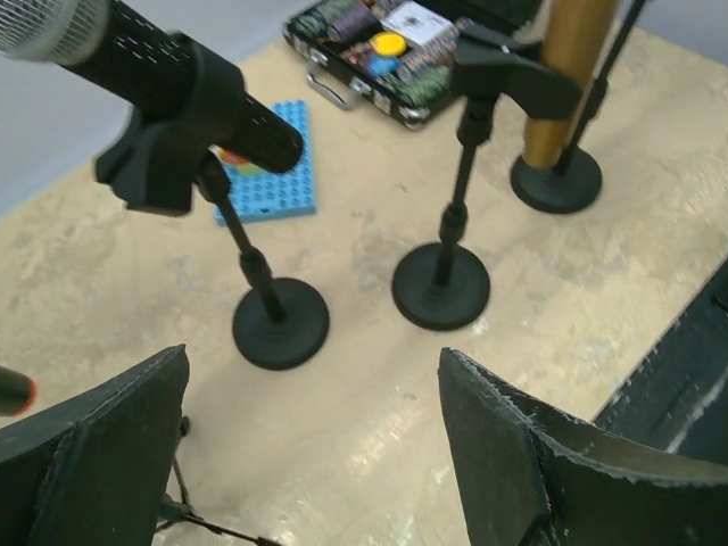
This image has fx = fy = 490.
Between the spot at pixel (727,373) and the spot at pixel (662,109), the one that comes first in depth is the spot at pixel (727,373).
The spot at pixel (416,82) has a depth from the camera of 672 mm.
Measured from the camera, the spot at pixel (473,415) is 112 mm away.
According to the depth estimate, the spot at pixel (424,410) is 497 mm from the camera.
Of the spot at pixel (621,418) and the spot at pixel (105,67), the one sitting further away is the spot at pixel (621,418).
